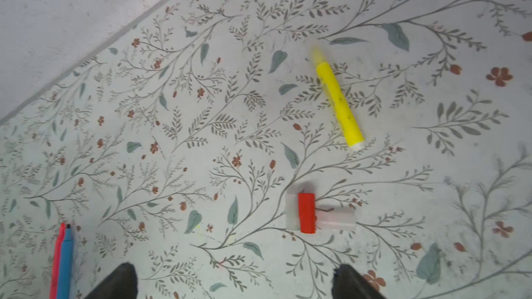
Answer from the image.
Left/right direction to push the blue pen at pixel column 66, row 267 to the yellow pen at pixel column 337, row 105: right.
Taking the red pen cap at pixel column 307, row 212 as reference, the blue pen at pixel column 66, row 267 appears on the left side in the photo.
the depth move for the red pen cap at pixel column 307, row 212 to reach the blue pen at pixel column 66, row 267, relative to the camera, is farther
